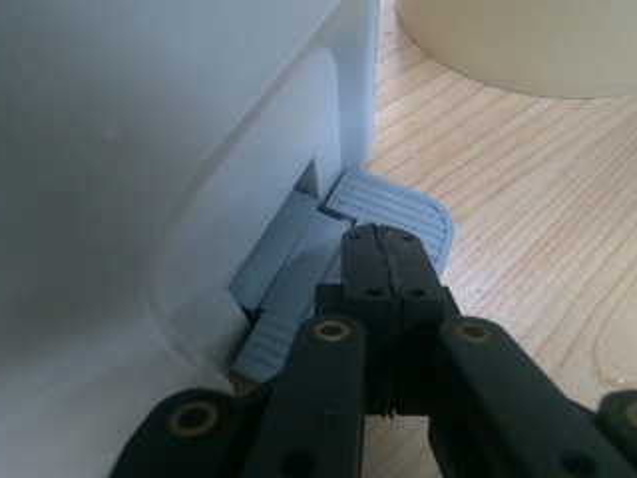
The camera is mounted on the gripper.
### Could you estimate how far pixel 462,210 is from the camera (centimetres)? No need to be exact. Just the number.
13

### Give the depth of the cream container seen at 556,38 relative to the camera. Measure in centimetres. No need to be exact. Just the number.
13

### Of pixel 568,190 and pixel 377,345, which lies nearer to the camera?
pixel 377,345

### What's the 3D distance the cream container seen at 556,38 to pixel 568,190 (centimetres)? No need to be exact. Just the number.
5

